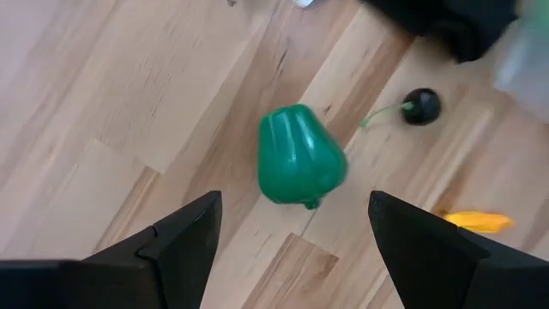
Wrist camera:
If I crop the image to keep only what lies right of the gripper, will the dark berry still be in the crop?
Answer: Yes.
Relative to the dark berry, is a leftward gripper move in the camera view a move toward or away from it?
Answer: Away from.
